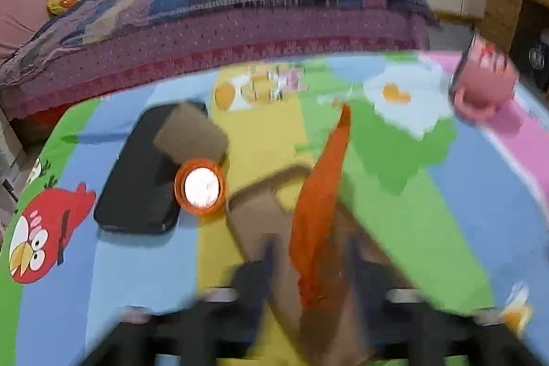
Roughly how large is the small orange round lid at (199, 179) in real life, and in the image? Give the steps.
True span ≈ 4.2 cm
Opposite edges: (199, 158), (199, 215)
Apparent span = 215 − 158 = 57 px
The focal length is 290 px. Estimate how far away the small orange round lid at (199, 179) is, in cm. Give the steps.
Depth = focal length × true span / apparent span = 290 × 4.2 / 57 = 21.4 cm
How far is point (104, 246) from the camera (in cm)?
18.5
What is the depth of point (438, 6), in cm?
211.4
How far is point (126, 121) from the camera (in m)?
0.291
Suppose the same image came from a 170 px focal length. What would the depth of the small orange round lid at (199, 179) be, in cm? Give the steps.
Depth = focal length × true span / apparent span = 170 × 4.2 / 57 = 12.5 cm
